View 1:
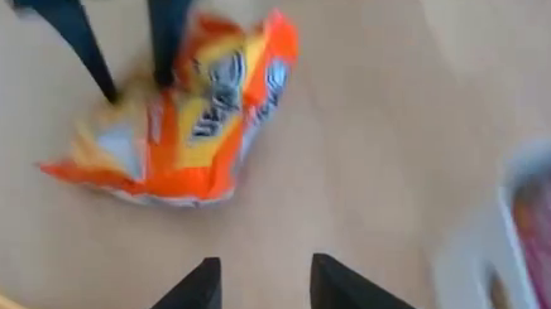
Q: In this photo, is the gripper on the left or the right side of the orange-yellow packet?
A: Right
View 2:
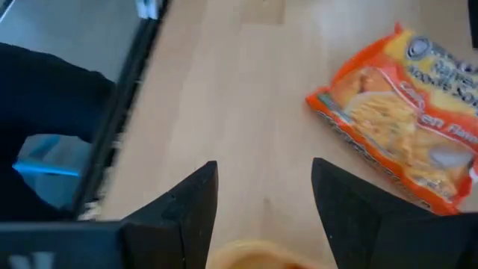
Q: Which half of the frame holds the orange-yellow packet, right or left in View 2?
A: Right
